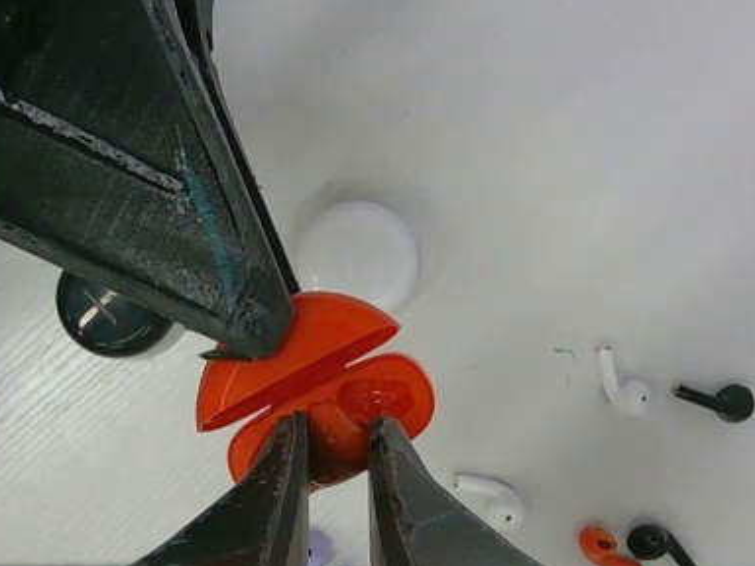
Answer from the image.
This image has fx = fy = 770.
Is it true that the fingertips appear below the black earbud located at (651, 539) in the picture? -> No
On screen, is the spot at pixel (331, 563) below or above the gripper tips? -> Below
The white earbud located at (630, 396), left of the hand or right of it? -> Right
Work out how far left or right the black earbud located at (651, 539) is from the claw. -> Right: 127 millimetres
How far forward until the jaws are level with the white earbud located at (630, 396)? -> 103 millimetres
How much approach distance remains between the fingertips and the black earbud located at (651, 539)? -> 56 millimetres
